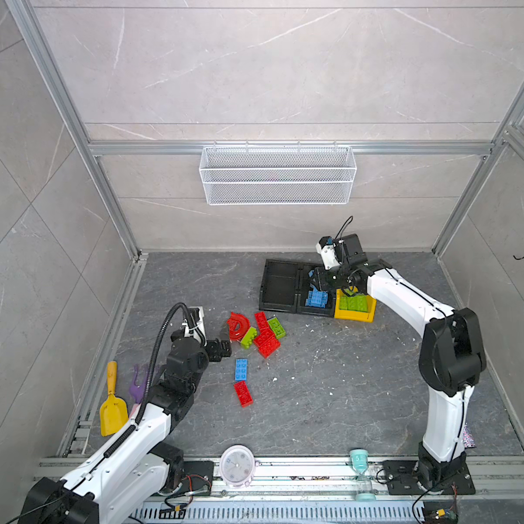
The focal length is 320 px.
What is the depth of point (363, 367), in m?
0.937
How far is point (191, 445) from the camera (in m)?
0.804
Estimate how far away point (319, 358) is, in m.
0.953
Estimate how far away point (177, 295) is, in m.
1.103
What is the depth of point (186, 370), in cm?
63.0
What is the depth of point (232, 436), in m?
0.816
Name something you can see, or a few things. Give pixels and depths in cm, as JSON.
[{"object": "red lego brick", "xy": [243, 394], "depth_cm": 86.8}, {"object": "yellow toy shovel", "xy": [115, 408], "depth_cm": 83.6}, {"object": "green lego", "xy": [279, 332], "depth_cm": 99.0}, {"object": "blue lego", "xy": [242, 365], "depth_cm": 91.6}, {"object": "green lego beside arch", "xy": [250, 335], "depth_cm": 97.0}]
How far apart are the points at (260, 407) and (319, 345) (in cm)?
25.6
